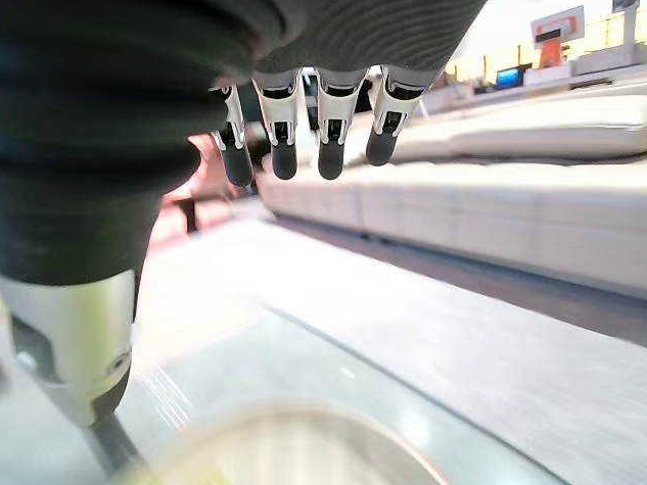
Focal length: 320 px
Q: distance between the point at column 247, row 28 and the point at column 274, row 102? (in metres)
0.083
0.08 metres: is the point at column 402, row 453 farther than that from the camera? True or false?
true
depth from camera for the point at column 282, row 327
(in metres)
0.411
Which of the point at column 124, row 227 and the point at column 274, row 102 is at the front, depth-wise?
point at column 124, row 227
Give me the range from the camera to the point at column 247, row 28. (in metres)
0.057
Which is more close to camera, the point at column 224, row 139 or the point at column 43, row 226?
point at column 43, row 226
